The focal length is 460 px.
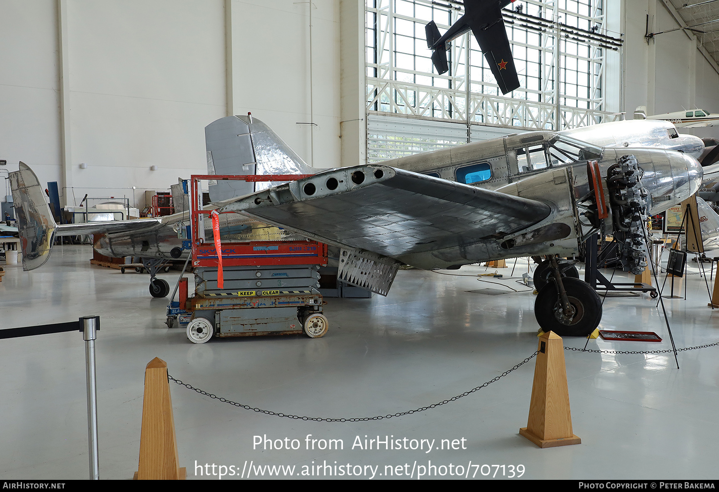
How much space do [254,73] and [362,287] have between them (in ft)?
57.7

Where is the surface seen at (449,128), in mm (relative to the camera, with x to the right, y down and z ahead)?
(4785, -6241, 24609)

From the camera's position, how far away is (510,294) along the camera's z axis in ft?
33.5

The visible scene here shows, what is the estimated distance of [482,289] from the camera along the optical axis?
36.3ft

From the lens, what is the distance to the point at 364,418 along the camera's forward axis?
12.0ft

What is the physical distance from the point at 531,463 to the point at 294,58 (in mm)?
22071

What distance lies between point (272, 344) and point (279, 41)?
1918 cm

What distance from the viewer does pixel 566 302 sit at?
593cm

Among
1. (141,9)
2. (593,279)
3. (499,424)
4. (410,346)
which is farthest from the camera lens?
(141,9)

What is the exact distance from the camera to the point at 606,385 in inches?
173

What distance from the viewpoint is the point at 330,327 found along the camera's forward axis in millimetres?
7172

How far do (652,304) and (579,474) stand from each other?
738cm

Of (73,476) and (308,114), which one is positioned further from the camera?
(308,114)

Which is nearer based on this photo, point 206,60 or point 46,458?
point 46,458

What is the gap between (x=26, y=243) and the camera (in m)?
7.59

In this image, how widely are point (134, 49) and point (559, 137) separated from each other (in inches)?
724

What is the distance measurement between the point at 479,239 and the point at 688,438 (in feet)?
10.6

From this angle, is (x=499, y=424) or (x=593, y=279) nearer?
(x=499, y=424)

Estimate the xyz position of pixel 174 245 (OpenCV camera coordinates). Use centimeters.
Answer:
(-374, 0, 936)

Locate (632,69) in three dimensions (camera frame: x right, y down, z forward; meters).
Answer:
(17.63, -11.40, 29.88)

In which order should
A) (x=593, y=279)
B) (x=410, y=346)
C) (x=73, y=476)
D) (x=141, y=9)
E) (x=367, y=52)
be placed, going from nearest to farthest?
(x=73, y=476) < (x=410, y=346) < (x=593, y=279) < (x=141, y=9) < (x=367, y=52)

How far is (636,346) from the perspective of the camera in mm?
5816

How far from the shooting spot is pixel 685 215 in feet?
31.2
